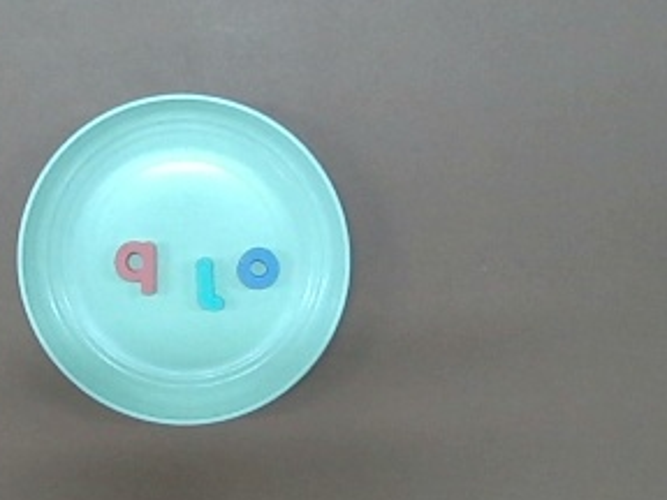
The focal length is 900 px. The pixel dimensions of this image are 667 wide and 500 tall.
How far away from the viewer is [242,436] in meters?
0.563

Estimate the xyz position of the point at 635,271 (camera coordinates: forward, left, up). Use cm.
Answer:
(58.7, -18.3, -1.4)

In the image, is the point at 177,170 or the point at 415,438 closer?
the point at 177,170

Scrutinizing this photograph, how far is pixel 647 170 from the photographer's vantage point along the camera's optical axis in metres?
0.582

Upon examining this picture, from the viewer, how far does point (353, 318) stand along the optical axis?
22.26 inches

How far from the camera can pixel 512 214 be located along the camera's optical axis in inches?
22.57

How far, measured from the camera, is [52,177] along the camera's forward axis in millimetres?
513

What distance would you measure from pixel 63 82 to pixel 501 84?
265 millimetres

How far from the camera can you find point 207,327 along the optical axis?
1.792ft

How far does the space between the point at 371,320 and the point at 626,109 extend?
200mm

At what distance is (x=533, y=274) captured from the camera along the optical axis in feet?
1.898

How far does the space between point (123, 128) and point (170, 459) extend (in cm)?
20.9

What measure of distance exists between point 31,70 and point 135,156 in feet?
0.271

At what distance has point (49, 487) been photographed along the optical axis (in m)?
0.549

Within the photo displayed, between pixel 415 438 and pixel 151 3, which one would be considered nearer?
pixel 151 3

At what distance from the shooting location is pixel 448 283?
0.572 m

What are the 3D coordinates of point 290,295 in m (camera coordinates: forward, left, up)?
(0.550, 0.027, -0.028)

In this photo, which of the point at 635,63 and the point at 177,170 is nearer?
the point at 177,170

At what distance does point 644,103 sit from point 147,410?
0.354 m

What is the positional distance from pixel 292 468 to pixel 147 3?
0.302m

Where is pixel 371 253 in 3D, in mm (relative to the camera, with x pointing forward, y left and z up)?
(563, -22, -2)
